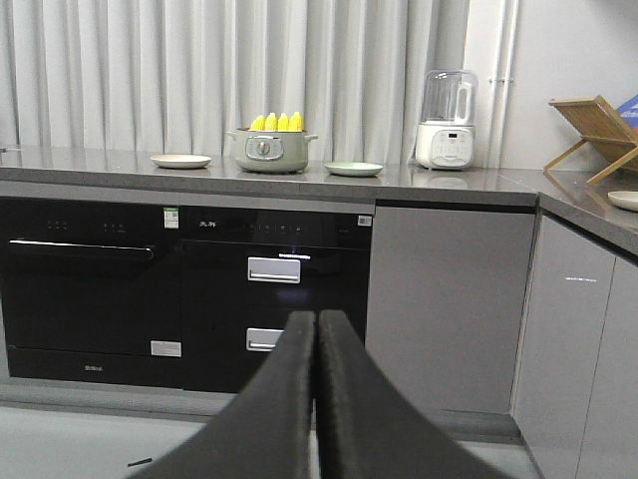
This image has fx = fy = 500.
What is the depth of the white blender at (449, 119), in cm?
198.2
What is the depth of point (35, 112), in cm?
212.8
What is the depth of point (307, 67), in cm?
197.2
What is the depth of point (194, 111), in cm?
207.3
